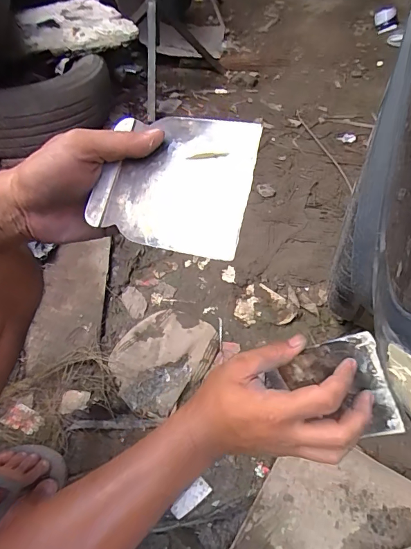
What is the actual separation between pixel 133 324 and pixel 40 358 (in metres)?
0.198

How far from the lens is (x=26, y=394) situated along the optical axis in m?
0.737

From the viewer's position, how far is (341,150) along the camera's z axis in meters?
1.371

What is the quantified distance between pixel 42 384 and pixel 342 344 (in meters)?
0.623

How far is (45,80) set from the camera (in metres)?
1.335

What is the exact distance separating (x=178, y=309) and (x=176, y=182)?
596 mm

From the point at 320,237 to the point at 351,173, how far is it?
14.78 inches

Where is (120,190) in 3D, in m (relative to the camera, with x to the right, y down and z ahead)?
(-0.066, -0.065, 0.302)

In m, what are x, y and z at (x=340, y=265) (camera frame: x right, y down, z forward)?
(0.195, -0.013, 0.567)

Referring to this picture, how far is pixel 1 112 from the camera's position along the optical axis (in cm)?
118.3

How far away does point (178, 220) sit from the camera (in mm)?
290

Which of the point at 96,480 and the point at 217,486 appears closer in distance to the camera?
the point at 96,480

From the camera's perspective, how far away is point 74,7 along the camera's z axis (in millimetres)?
1585

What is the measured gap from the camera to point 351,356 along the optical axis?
336mm

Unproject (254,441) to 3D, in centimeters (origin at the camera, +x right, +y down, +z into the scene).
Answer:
(4.2, 14.3, 33.4)

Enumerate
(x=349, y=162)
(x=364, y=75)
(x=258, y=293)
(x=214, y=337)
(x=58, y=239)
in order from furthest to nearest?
(x=364, y=75) > (x=349, y=162) > (x=258, y=293) > (x=214, y=337) > (x=58, y=239)

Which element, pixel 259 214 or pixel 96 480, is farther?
pixel 259 214

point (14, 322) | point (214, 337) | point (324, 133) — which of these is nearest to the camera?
point (14, 322)

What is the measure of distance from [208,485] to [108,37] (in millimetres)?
1493

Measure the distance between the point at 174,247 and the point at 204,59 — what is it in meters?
1.851

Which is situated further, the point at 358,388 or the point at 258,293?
the point at 258,293

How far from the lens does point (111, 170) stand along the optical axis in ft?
1.009

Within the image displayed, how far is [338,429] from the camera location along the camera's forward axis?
31.3cm
